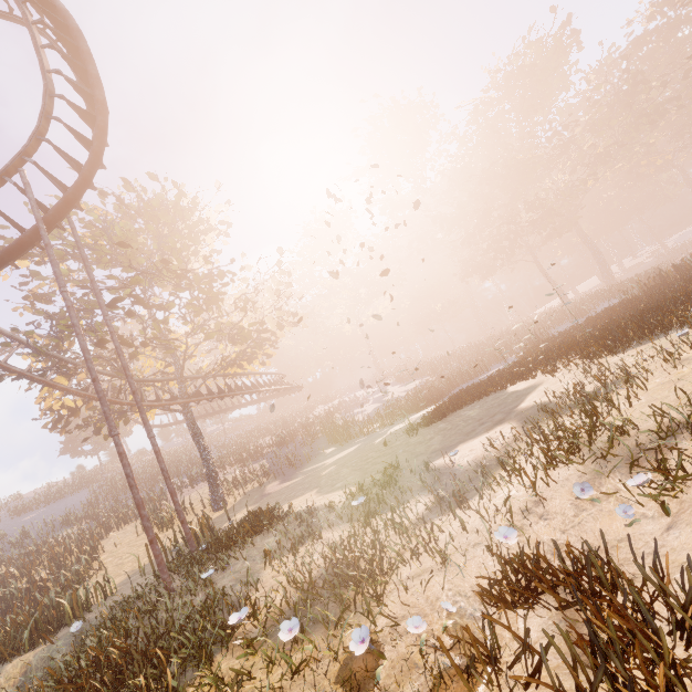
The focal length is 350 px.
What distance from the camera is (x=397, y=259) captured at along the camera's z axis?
55794 mm

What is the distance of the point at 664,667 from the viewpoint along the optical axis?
1738mm

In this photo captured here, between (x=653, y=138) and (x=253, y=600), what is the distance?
6755 centimetres

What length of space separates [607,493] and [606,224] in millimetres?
80934

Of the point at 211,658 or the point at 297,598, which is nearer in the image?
the point at 211,658

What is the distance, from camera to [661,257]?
195ft

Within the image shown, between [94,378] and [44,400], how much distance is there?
553 inches

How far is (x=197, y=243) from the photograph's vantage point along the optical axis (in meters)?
23.0

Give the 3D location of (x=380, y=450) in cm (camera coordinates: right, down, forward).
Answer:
(131, 392, 1333)

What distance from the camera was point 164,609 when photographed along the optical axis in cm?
649

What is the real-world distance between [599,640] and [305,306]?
48.9 m

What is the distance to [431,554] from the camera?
459cm

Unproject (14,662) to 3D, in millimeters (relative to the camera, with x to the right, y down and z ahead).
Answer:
(-8266, 7898, 8855)

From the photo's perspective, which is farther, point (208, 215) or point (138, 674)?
point (208, 215)

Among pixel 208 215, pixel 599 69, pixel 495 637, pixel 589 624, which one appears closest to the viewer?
pixel 589 624

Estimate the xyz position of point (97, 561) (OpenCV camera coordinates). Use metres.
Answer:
(-12.37, 10.70, 17.66)

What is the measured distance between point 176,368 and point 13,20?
53.4 ft

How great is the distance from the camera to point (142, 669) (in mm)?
4597

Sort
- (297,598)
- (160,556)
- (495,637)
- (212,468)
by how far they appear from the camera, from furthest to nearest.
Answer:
(212,468)
(160,556)
(297,598)
(495,637)

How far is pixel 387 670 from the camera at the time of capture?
10.9 feet

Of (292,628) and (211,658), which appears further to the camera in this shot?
(211,658)

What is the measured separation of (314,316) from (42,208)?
42.7 m

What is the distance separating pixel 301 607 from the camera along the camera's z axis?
14.6 feet
